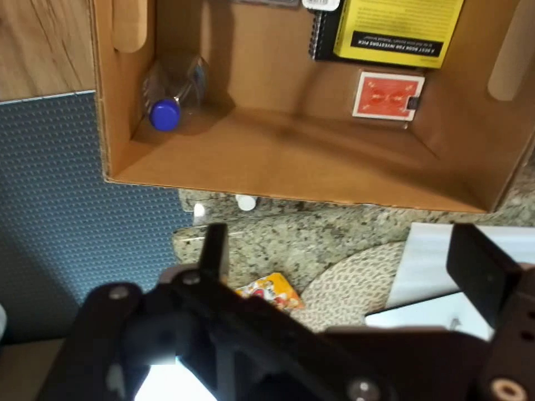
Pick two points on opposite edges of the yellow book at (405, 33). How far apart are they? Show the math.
Actual size ≈ 14.7 cm
Edges: (337, 33), (452, 33)
Size in pixels = 452 - 337 = 115 px
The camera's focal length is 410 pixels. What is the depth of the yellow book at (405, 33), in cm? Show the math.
Distance from the camera = focal length × actual size / size in pixels = 410 × 14.7 / 115 = 52.4 cm
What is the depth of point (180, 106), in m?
0.446
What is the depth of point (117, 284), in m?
0.108
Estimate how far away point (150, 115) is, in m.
0.423
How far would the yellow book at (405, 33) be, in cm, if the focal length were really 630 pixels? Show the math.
Distance from the camera = focal length × actual size / size in pixels = 630 × 14.7 / 115 = 80.5 cm
